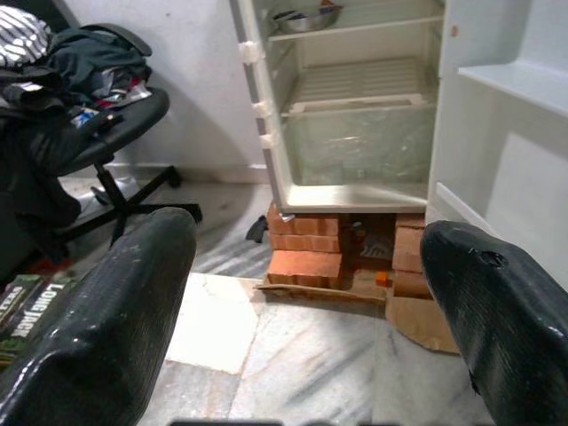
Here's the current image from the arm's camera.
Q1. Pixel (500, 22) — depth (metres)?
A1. 0.496

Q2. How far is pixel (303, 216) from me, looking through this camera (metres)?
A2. 0.982

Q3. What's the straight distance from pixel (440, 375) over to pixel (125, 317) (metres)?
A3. 0.897

